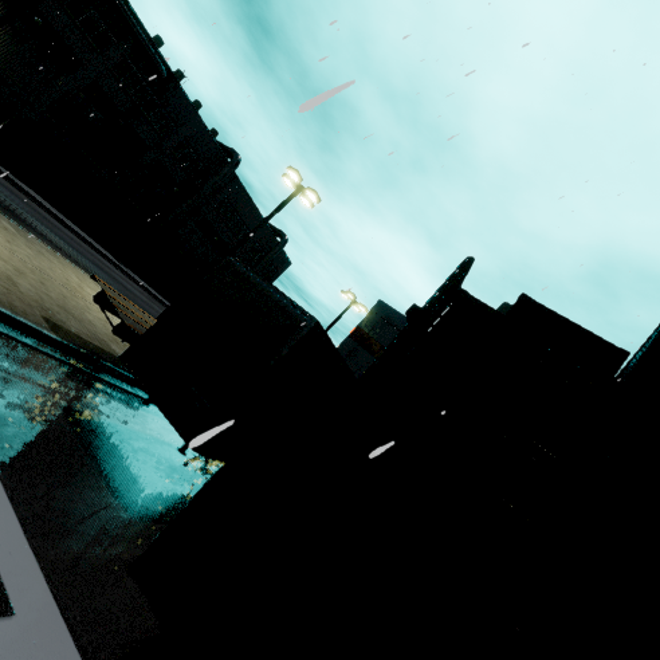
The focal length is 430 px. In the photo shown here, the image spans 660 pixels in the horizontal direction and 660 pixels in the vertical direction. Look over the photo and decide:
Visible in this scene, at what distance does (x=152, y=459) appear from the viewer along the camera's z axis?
9.37m

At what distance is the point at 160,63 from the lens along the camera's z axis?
114ft

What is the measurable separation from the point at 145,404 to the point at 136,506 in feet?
16.3

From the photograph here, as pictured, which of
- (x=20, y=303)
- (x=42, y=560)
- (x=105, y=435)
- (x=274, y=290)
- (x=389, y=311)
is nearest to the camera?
(x=42, y=560)

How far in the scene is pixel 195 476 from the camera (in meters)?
10.5

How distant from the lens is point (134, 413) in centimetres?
1089

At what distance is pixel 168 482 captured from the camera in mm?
9030

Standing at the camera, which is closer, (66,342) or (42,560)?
(42,560)

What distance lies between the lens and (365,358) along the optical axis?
2812 cm

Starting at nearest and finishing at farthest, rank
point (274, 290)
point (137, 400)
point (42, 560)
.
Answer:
point (42, 560) < point (274, 290) < point (137, 400)

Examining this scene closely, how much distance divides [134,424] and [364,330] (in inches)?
781

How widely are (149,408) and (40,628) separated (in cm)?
831

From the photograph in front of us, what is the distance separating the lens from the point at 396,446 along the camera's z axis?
782 cm

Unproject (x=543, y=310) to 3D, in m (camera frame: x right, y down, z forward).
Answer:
(4.94, -0.46, 9.44)

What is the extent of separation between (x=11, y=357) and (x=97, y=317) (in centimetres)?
717

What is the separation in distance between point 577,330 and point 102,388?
10.9m

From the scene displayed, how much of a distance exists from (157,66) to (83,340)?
3254 cm

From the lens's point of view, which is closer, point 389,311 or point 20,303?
point 20,303

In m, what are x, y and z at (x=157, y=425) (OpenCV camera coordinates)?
(-4.28, 2.39, 11.46)

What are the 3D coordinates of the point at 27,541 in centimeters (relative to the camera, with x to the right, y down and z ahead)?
(-312, 218, 492)

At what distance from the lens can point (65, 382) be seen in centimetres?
921

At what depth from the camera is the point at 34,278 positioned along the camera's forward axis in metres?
13.0
